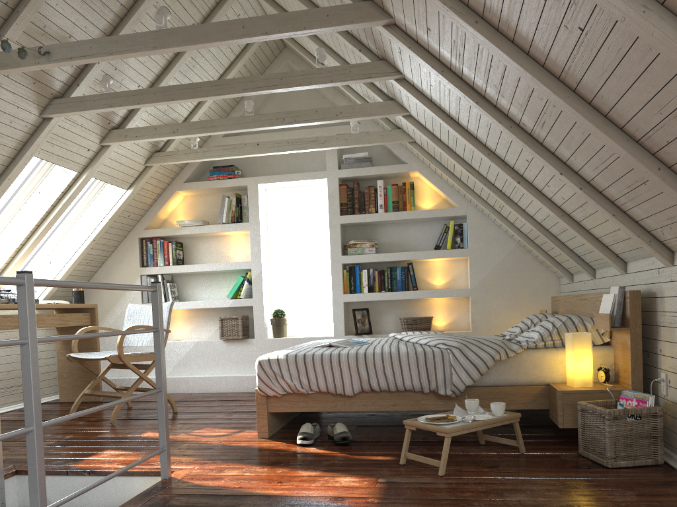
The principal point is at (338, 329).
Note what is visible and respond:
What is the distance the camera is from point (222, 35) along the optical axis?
255 cm

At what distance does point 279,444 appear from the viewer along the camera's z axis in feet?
9.75

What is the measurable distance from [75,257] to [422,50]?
3458 millimetres

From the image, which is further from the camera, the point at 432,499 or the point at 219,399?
the point at 219,399

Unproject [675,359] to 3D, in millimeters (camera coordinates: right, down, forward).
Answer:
(1348, 122, 2326)

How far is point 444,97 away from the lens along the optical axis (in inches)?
111

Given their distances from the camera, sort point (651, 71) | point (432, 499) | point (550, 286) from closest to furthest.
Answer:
1. point (651, 71)
2. point (432, 499)
3. point (550, 286)

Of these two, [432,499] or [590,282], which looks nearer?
[432,499]

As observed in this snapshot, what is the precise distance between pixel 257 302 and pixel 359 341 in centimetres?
178

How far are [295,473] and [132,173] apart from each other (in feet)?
10.3

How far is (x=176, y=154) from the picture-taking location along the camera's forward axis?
4511 mm

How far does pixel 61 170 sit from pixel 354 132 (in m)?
2.09

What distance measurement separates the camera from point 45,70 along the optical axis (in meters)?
3.18

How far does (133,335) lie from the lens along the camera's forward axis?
427 cm

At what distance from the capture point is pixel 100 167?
4107 millimetres

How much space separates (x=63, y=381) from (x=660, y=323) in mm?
4371

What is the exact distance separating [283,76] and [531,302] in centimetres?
261

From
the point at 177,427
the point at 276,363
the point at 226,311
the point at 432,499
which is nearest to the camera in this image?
the point at 432,499

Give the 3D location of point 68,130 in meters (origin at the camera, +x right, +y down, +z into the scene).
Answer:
(-1.70, -1.25, 3.65)

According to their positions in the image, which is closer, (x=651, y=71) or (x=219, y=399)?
(x=651, y=71)

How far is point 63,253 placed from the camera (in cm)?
477

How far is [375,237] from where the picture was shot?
5.00m

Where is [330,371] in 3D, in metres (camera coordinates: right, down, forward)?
(-0.04, 0.22, 3.00)
